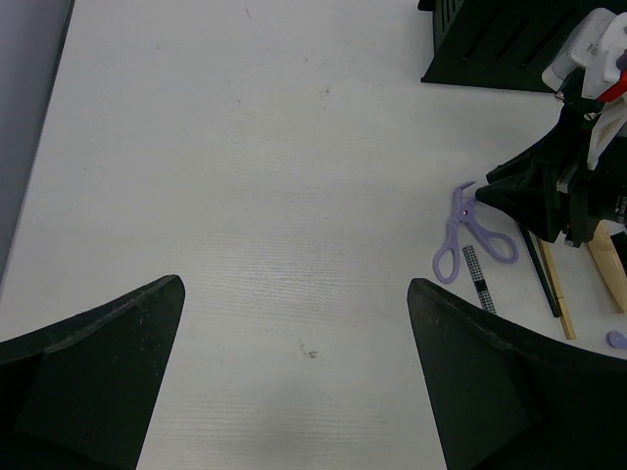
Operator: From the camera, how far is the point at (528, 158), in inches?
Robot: The depth is 12.3 in.
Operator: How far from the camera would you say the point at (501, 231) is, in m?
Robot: Looks like 0.386 m.
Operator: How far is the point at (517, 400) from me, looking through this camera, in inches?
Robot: 2.8 in.
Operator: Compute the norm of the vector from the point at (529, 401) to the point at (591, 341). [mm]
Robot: About 383 mm.
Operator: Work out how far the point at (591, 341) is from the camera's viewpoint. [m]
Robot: Somewhere near 0.365 m.
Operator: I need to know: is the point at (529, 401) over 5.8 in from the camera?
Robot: No
